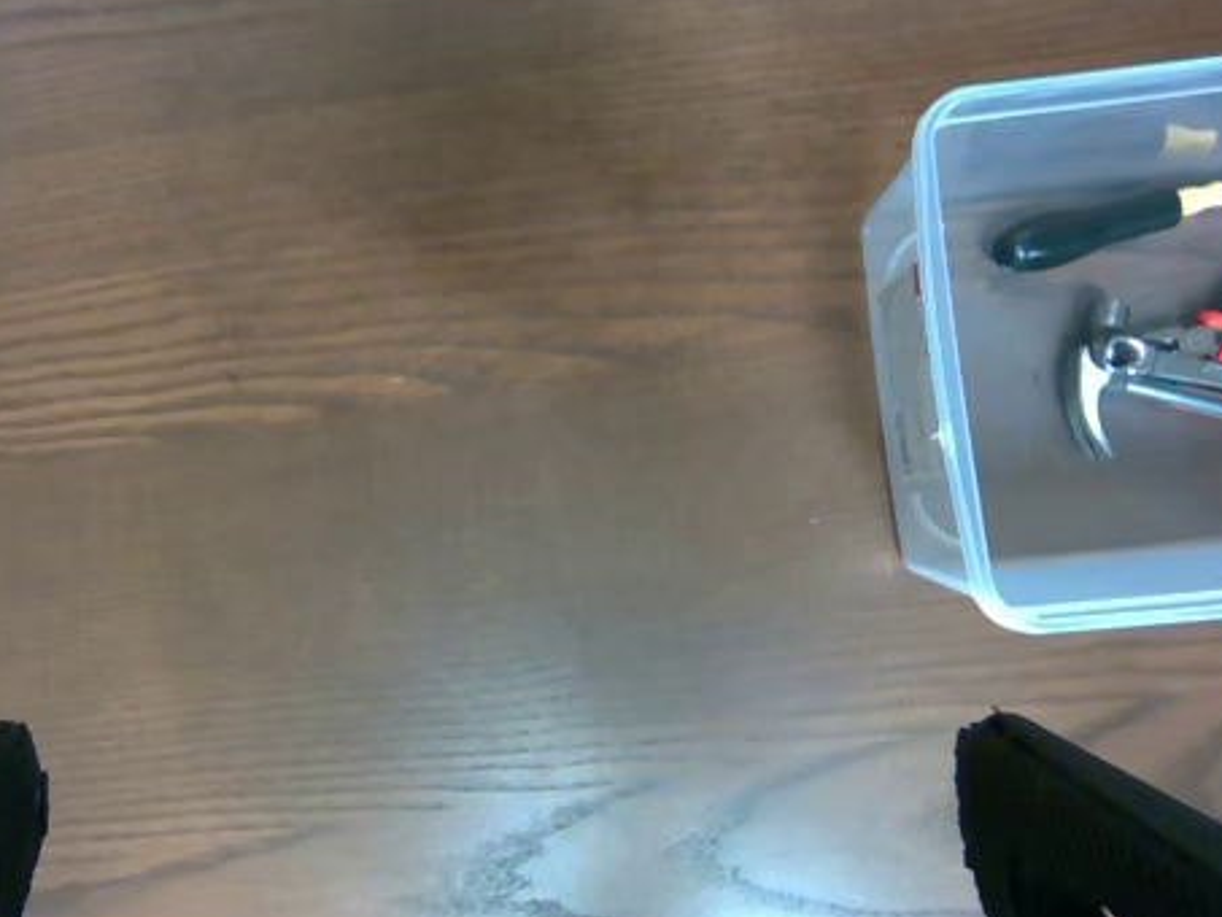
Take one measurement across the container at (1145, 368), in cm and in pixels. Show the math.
True span ≈ 18.6 cm
Opposite edges: (1121, 71), (1167, 622)
Span in pixels = √((1167 - 1121)² + (622 - 71)²) = 553 px
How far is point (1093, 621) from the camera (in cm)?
29.3
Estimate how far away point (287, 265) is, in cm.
40.5
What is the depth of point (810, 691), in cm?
38.4
